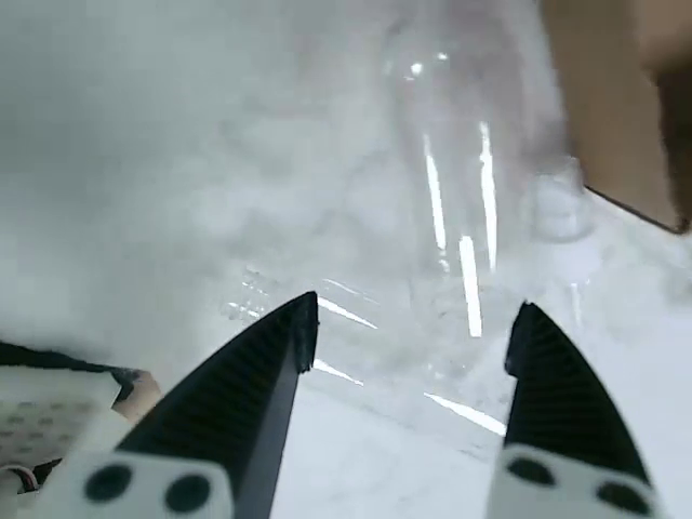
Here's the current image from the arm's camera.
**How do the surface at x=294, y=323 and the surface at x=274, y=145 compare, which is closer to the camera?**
The surface at x=294, y=323.

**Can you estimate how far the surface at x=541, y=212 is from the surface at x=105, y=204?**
About 166 mm.

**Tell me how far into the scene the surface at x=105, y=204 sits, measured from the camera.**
About 178 mm.

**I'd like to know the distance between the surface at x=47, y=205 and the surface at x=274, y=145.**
About 85 mm.

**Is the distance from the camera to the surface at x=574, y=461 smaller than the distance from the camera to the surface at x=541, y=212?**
Yep.

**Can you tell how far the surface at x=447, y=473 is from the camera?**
About 237 mm.

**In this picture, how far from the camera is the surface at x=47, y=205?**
About 176 mm.

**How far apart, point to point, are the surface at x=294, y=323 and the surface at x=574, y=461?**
About 71 mm.

